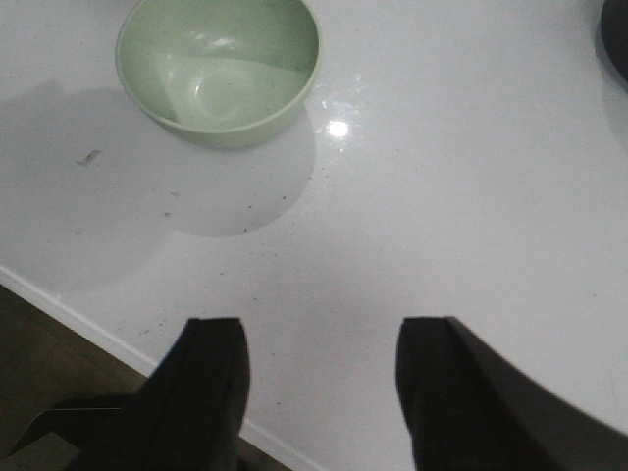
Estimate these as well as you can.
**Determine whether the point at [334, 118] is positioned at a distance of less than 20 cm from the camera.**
no

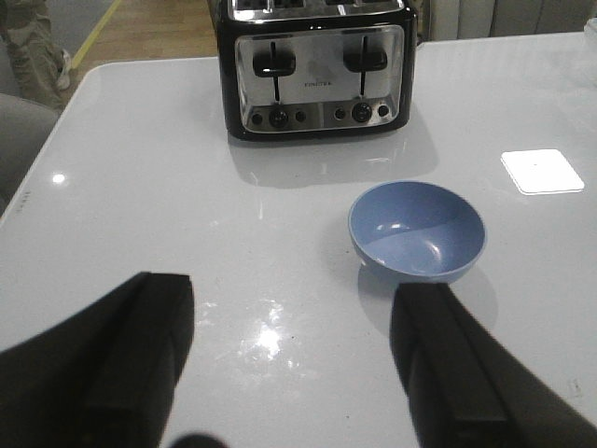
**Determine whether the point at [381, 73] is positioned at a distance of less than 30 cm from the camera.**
no

